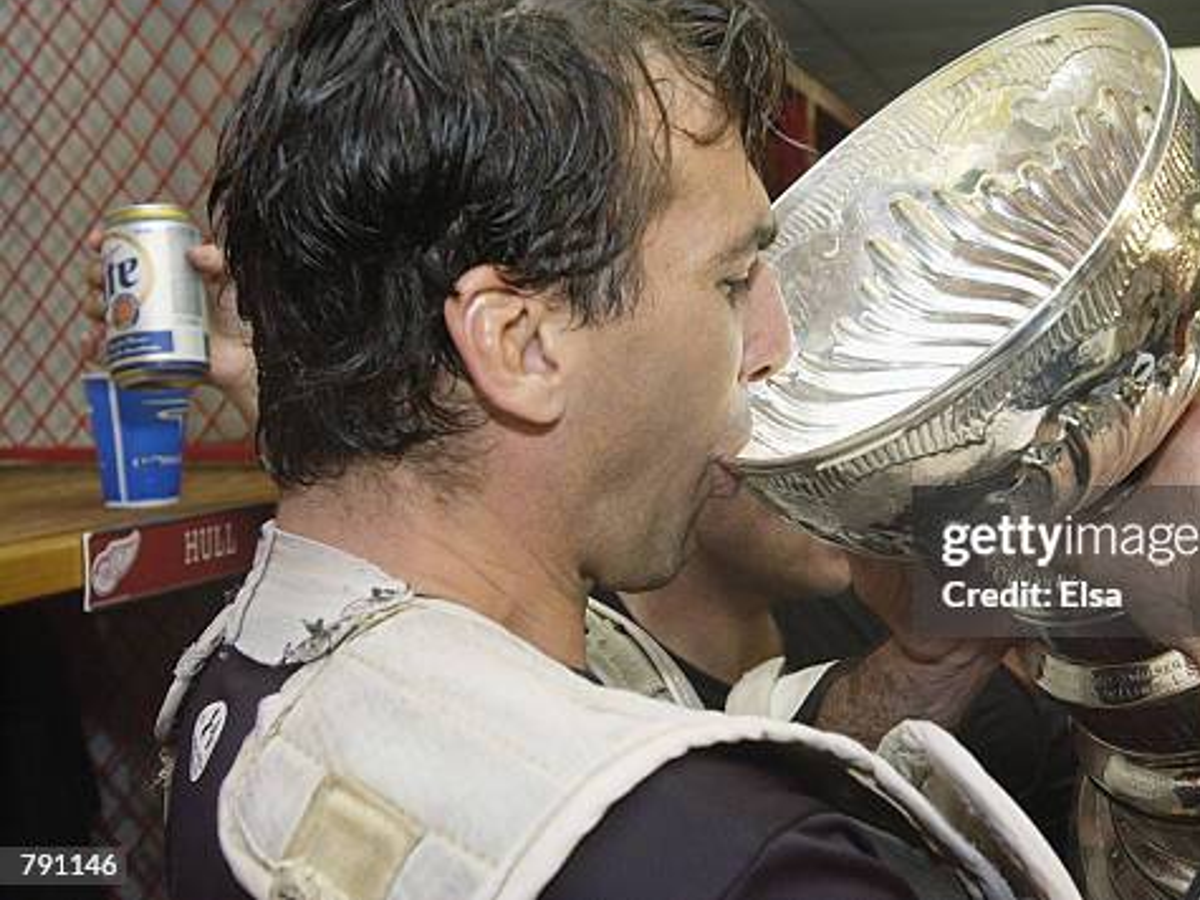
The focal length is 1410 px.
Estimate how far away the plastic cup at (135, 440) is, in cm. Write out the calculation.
Endpoints: (108, 375), (108, 506)
Real span ≈ 9.9 cm
Span in pixels = 506 - 375 = 131 px
Depth = focal length × real span / span in pixels = 1410 × 9.9 / 131 = 106.6 cm
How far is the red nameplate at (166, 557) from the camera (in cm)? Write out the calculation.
Endpoints: (84, 572), (258, 540)
Real span ≈ 12.6 cm
Span in pixels = √((258 - 84)² + (572 - 540)²) = 177 px
Depth = focal length × real span / span in pixels = 1410 × 12.6 / 177 = 100.4 cm
